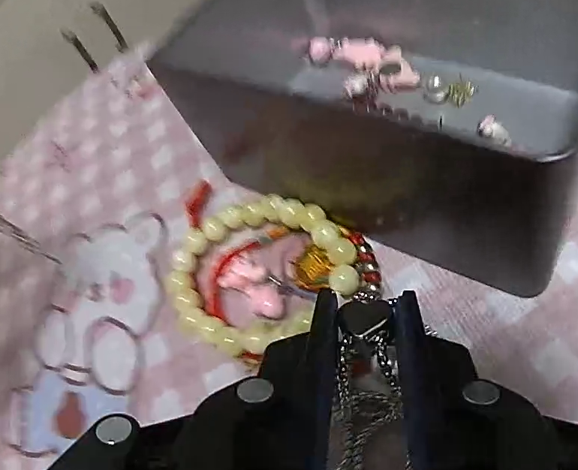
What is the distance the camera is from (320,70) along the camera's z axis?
21.1 cm

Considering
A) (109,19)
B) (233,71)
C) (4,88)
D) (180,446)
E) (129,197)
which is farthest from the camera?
(109,19)

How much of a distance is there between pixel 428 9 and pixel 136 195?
15.9cm

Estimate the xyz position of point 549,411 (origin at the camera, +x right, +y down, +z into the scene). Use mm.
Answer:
(71, 52, 110)

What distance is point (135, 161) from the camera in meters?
0.23

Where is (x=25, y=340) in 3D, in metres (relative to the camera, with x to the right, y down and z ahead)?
(-0.131, 0.054, 0.198)

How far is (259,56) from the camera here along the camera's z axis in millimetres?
192

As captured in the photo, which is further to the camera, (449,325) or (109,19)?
(109,19)

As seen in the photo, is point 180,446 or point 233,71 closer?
point 180,446

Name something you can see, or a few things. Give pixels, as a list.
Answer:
- heart necklace [365, 323]

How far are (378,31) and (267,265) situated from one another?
118mm

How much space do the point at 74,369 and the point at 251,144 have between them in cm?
12.3

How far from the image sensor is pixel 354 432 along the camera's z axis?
12.6 cm

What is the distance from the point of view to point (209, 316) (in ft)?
0.53

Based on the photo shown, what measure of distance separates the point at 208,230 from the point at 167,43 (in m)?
0.07

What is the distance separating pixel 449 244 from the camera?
5.08 inches

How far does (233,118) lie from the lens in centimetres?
14.3

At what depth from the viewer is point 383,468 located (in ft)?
0.40
